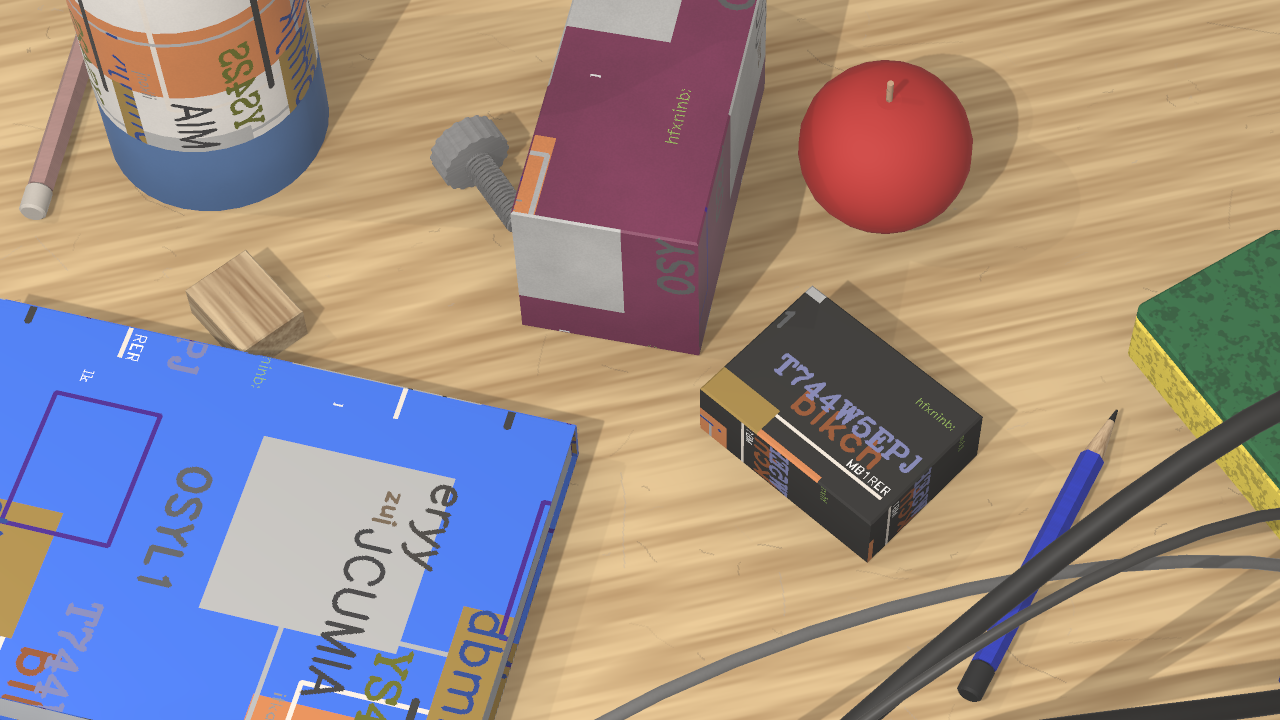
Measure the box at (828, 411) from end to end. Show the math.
Actual size ≈ 8.7 cm
Edges: (747, 346), (933, 496)
Apparent size = √((933 − 747)² + (496 − 346)²) = 239 px
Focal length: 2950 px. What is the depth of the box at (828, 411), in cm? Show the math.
Depth = focal length × actual size ÷ apparent size = 2950 × 8.7 ÷ 239 = 107.4 cm
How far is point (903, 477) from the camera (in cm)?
105.0
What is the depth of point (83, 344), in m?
1.10
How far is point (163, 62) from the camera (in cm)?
107.0
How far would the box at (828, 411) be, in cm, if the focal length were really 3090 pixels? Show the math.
Depth = focal length × actual size ÷ apparent size = 3090 × 8.7 ÷ 239 = 112.5 cm
